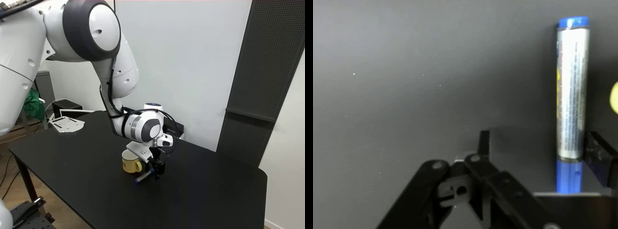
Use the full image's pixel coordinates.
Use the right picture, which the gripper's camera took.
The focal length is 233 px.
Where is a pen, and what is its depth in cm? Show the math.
Location: (572, 92)
Opposite edges: (557, 104), (586, 104)
Size in the image = 586 - 557 = 29 px
Real size: about 1.8 cm
Distance from the camera = focal length * real size / size in the image = 233 * 1.8 / 29 = 14.5 cm
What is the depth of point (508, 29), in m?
0.155
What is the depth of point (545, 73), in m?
0.161
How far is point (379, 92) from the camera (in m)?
0.174
